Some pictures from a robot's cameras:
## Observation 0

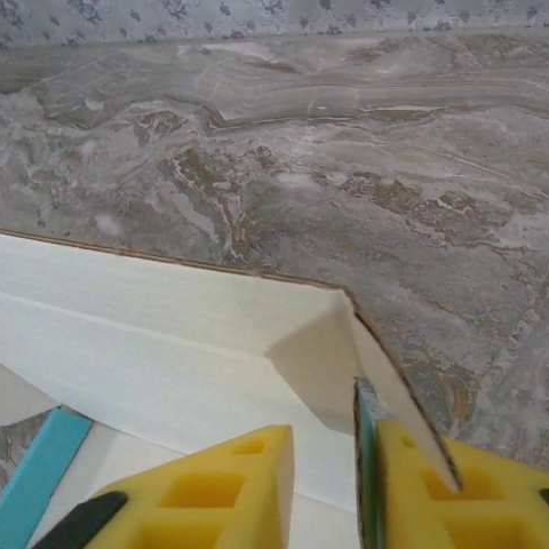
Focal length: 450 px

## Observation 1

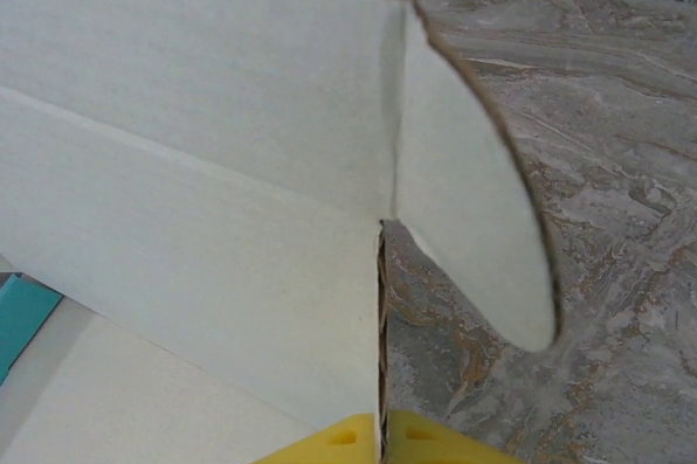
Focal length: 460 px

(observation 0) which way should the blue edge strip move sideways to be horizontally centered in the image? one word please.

right

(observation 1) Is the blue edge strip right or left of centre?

left

